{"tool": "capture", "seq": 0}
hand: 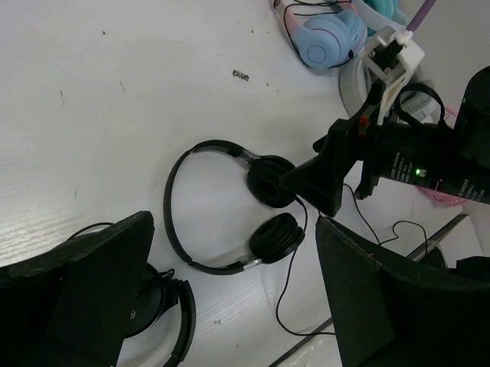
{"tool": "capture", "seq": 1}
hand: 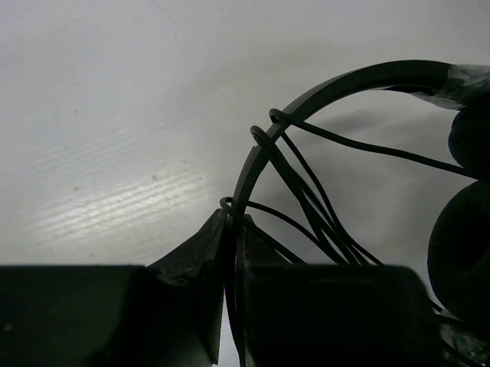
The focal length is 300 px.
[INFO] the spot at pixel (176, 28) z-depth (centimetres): 22
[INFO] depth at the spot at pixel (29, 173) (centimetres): 21
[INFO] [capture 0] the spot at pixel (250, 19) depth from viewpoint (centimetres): 48
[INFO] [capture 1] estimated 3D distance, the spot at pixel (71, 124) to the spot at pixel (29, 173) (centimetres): 5
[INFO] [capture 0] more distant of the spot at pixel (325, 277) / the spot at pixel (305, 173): spot at pixel (305, 173)
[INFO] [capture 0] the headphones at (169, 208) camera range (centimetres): 34
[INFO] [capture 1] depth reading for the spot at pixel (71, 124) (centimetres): 21
